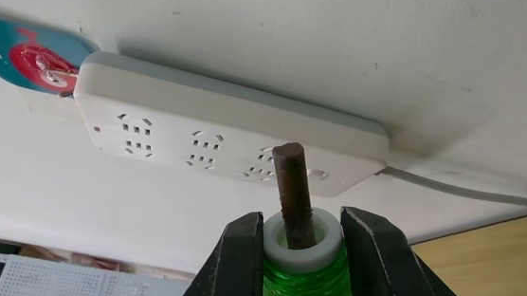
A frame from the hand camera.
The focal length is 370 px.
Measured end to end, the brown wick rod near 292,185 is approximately 26 mm.
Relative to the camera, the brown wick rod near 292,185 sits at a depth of 87 mm.
